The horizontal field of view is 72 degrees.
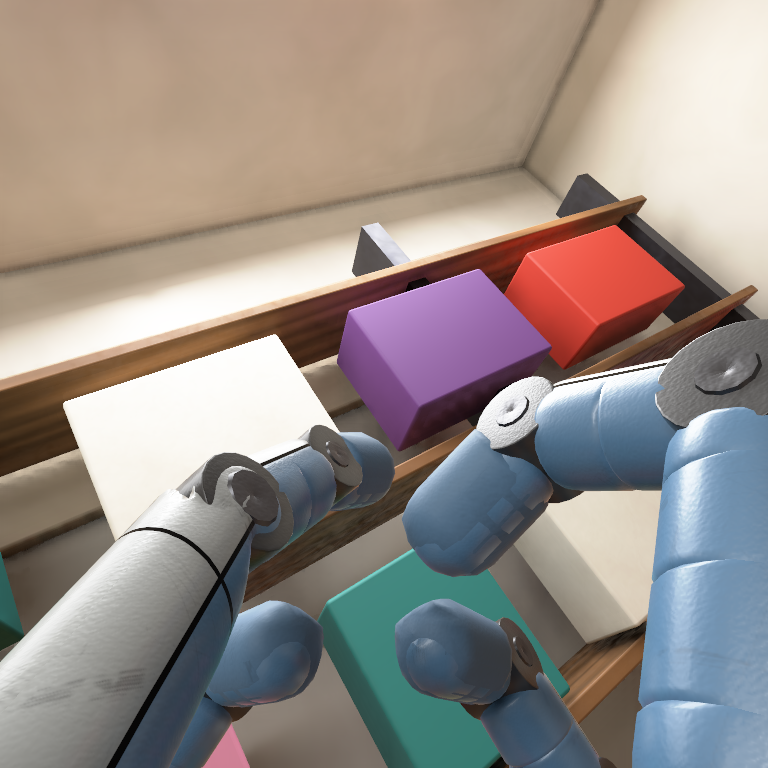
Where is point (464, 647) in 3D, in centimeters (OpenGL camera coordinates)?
(1.6, -5.1, -10.3)

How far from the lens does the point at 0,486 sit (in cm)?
117.2

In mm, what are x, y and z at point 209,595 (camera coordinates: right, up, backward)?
(-20, -25, -62)

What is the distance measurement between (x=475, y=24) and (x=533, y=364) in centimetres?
128.7

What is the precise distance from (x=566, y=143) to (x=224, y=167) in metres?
1.536

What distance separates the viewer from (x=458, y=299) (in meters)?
1.322

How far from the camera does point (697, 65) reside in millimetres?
1850

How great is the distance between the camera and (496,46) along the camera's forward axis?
193.7 centimetres

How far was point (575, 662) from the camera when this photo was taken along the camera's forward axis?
3.671 feet

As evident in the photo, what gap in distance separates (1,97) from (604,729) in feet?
6.583

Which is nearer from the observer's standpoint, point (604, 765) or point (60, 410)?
point (604, 765)

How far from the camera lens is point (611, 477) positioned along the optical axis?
0.076 meters

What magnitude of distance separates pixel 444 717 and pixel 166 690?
0.879 m

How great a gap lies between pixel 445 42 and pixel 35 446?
68.76 inches

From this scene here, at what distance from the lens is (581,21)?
207.8cm

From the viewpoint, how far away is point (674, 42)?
1.883 meters

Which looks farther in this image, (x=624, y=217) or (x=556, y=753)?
(x=624, y=217)

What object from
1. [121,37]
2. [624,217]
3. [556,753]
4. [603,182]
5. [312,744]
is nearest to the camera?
[556,753]

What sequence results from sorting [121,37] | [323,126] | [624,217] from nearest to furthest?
[121,37]
[323,126]
[624,217]

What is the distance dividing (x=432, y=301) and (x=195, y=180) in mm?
924

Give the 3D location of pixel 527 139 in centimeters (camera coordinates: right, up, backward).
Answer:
(67.0, 114.1, -246.4)

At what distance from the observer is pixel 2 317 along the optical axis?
1.469 m

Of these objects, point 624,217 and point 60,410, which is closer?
point 60,410
